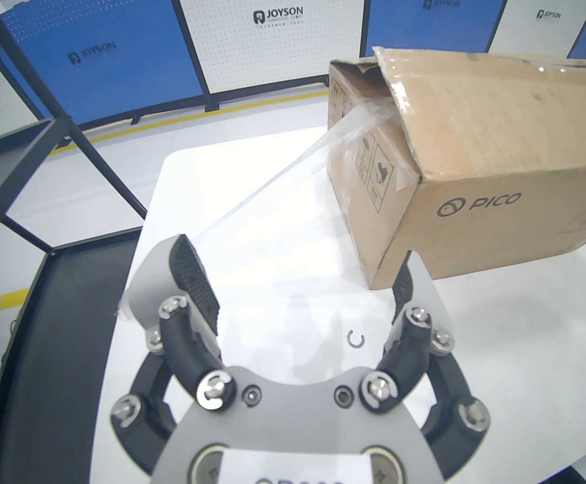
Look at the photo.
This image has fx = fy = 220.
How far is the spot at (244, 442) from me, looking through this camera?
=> Roughly 0.049 m
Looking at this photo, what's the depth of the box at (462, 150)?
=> Roughly 0.138 m
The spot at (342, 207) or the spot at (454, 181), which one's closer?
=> The spot at (454, 181)
